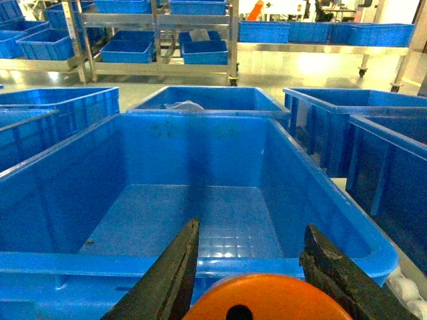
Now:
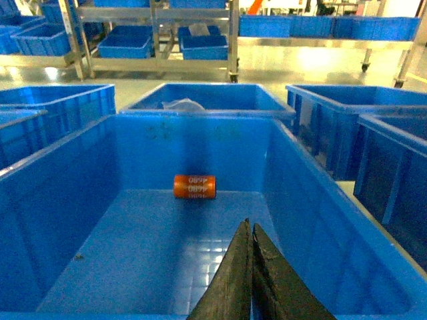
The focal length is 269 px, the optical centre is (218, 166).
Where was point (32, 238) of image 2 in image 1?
[52, 220]
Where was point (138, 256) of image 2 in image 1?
[144, 242]
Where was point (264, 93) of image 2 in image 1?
[262, 95]
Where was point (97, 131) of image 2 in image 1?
[106, 128]
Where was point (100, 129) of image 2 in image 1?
[109, 127]
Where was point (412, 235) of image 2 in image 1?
[397, 223]
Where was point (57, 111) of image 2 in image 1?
[66, 111]
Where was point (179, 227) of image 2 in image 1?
[181, 217]
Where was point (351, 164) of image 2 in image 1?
[343, 161]
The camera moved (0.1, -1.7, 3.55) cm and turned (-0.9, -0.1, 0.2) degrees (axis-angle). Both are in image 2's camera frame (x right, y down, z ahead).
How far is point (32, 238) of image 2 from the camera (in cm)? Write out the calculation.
In image 1: (52, 220)
Lens distortion: small
Corrected for the turn = (52, 220) rotated by (0.9, 0.1, -0.2) degrees = (53, 216)
Parallax in y = 216 − 238 = -22 px
Pixels from centre = 216 − 166 = 50 px
Depth = (focal length × move down − pixels from centre × move ahead) ÷ parallax = (269 × (-1.7) − 50 × 3.55) ÷ (-22) = (-457.3 − 177.5) ÷ (-22) = -634.8 ÷ (-22) = 28.9 cm
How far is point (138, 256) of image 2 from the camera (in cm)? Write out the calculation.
In image 1: (144, 242)
Lens distortion: small
Corrected for the turn = (144, 242) rotated by (0.9, 0.1, -0.2) degrees = (145, 238)
Parallax in y = 238 − 256 = -18 px
Pixels from centre = 238 − 166 = 72 px
Depth = (focal length × move down − pixels from centre × move ahead) ÷ parallax = (269 × (-1.7) − 72 × 3.55) ÷ (-18) = (-457.3 − 255.6) ÷ (-18) = -712.9 ÷ (-18) = 39.6 cm
